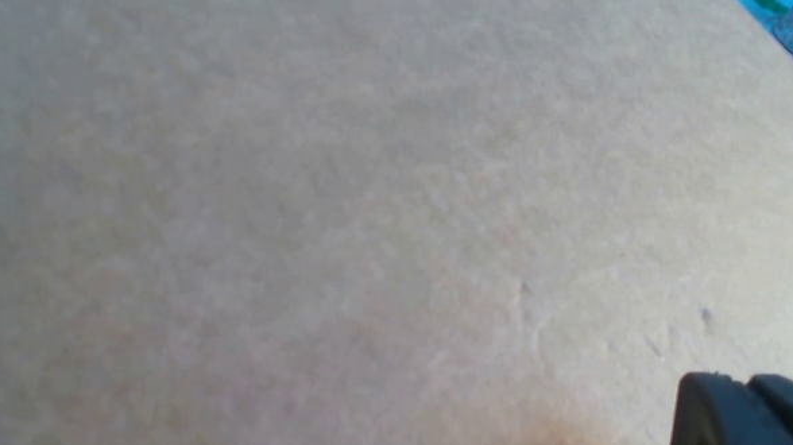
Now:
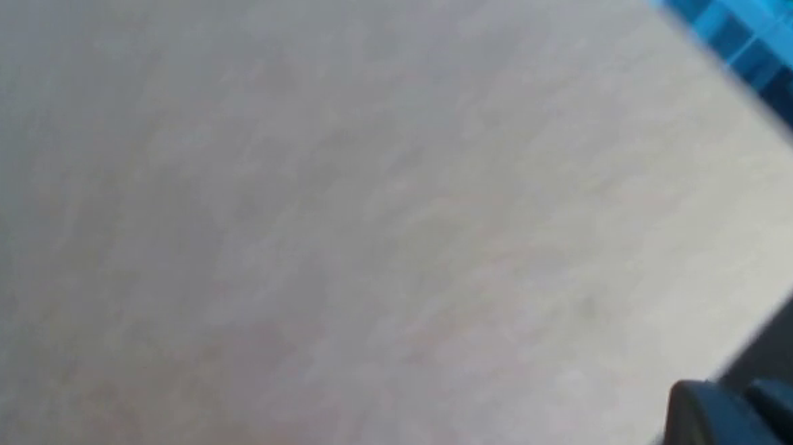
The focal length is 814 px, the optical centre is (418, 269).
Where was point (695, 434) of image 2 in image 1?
on the gripper
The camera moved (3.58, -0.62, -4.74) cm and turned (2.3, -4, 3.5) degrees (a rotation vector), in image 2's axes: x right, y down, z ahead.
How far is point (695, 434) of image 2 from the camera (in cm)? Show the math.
Match in image 1: it moves with the camera, so can't triangulate
Depth ≈ 10.2 cm
